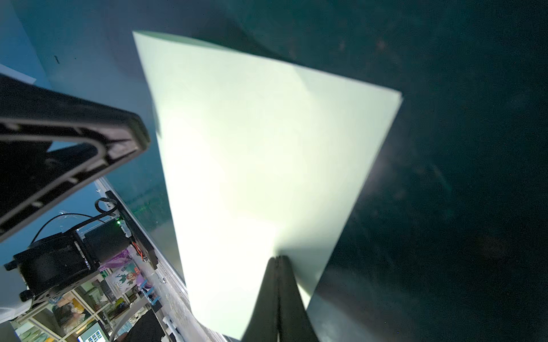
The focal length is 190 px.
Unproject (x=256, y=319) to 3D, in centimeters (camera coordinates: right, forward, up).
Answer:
(-0.6, 6.2, -4.9)

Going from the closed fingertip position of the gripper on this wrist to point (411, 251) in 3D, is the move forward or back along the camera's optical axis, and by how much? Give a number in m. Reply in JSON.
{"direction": "back", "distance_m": 0.042}

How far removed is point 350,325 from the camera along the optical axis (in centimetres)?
7.8

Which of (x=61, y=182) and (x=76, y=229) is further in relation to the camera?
(x=76, y=229)

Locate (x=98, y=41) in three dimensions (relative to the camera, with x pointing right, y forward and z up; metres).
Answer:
(-0.117, 0.127, 0.073)

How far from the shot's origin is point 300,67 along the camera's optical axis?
0.165 feet

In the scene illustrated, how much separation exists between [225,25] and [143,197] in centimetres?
24.0

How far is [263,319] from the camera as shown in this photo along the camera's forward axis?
62 millimetres

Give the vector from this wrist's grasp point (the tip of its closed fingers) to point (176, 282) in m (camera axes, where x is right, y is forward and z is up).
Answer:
(-0.155, 0.208, -0.132)

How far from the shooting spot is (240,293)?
0.13 metres

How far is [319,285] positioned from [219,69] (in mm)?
87

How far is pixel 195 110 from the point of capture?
2.90 inches

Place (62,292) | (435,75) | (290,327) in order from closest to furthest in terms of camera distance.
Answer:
1. (435,75)
2. (290,327)
3. (62,292)

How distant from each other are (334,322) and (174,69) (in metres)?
0.12

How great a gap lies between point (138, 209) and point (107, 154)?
0.828 feet

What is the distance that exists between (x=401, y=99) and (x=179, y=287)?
367mm

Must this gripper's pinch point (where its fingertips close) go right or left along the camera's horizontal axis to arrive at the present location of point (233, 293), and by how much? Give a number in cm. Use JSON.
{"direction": "left", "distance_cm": 2.8}

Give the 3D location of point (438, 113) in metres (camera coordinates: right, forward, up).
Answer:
(0.032, 0.038, 0.008)

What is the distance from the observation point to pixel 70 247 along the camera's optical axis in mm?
336

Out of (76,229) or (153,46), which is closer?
(153,46)

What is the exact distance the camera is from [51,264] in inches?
12.40

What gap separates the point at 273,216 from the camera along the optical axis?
84 millimetres

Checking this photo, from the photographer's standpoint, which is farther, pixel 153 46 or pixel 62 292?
pixel 62 292

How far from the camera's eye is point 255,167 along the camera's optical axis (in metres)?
0.07

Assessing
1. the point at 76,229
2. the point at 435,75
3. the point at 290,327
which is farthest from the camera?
the point at 76,229

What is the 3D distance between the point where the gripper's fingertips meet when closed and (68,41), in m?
0.24

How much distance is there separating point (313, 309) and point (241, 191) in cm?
6.2
